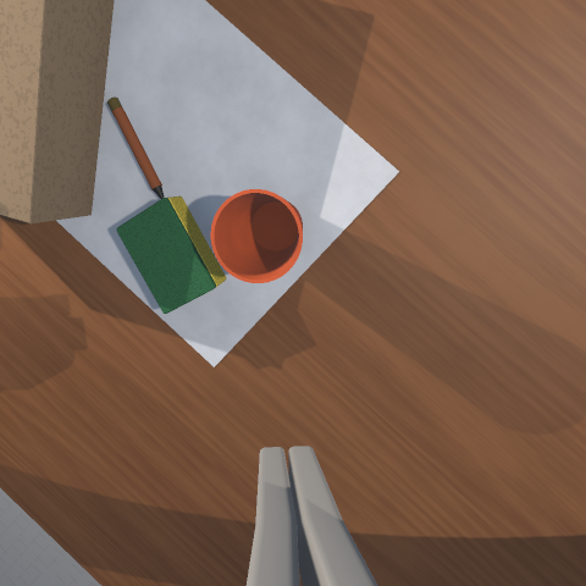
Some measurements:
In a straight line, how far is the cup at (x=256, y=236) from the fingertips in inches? 13.9 inches
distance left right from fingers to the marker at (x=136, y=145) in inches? 4.2 inches to the left
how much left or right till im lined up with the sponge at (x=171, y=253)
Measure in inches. 2.7 inches to the left
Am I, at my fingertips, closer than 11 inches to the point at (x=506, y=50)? no
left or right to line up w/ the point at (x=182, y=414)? left
